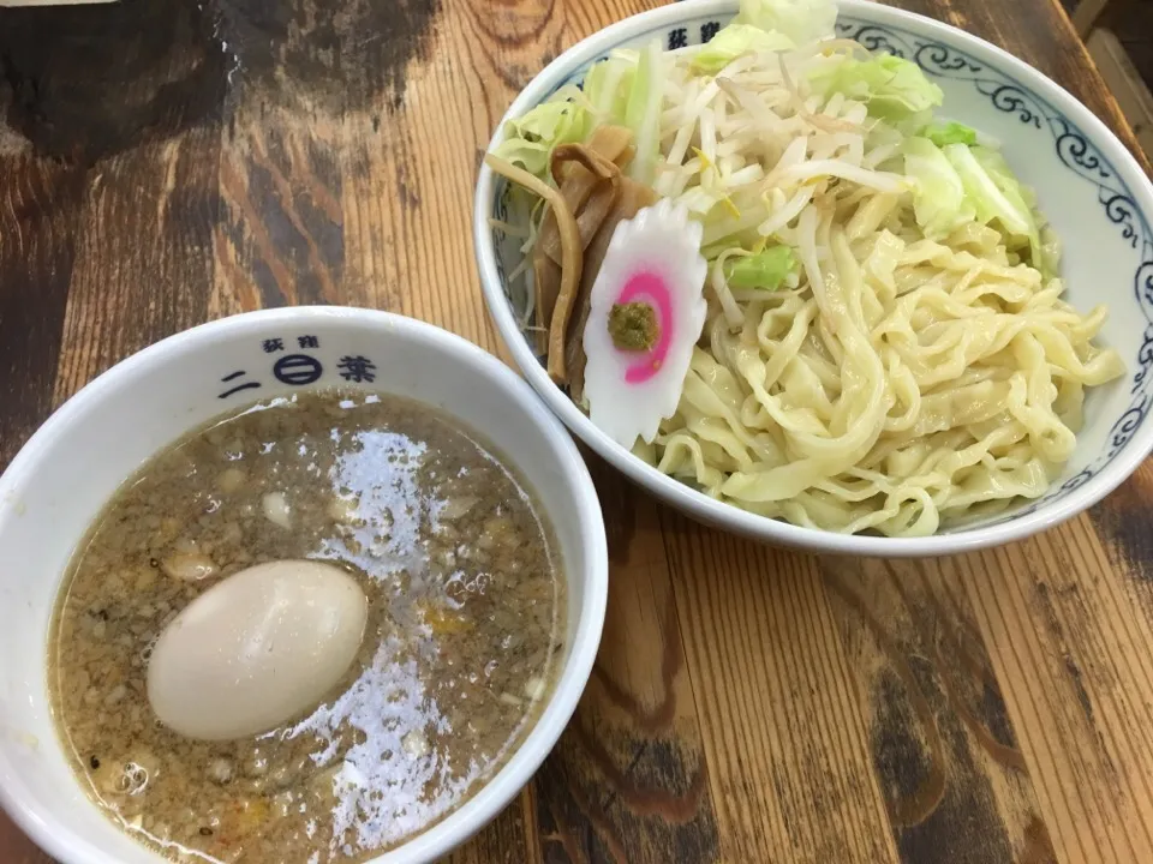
Roughly how long would you say the boiled egg at column 256, row 649 is? [centimetres] A rough figure will do. Answer: 5
Is the boiled egg at column 256, row 649's width bigger than 2 cm? Return a boolean. Answer: True
